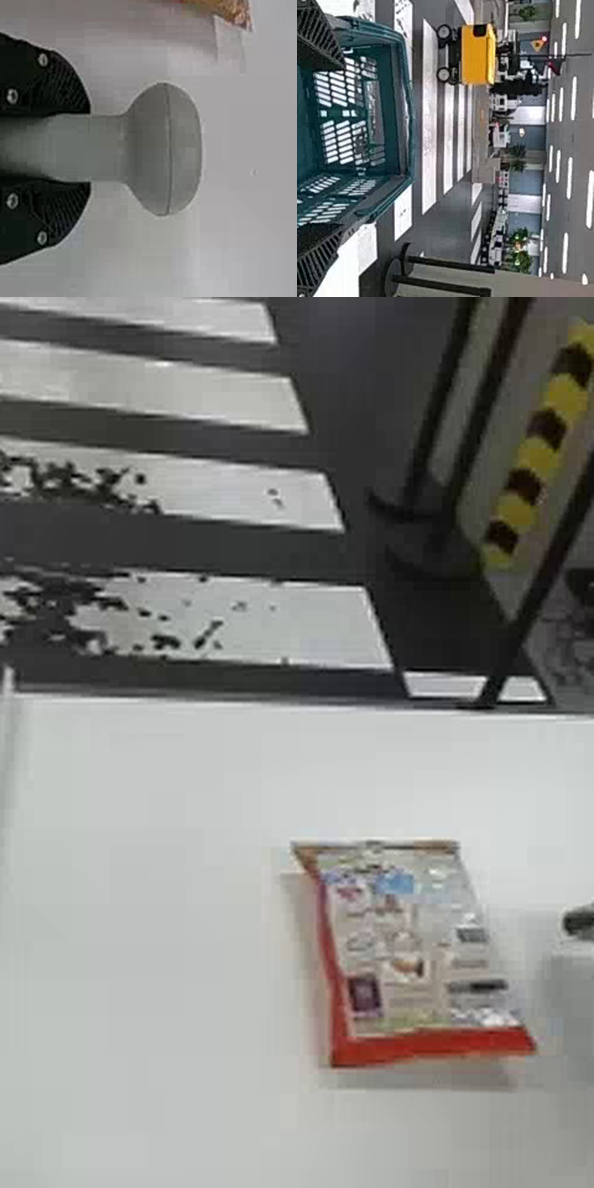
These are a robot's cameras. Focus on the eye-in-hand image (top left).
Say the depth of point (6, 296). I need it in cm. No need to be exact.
23

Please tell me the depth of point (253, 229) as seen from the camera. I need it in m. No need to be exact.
0.32

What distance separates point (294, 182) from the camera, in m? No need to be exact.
0.36

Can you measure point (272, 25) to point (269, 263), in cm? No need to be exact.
23

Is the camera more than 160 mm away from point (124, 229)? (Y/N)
Y

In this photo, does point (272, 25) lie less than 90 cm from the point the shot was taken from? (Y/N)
Y

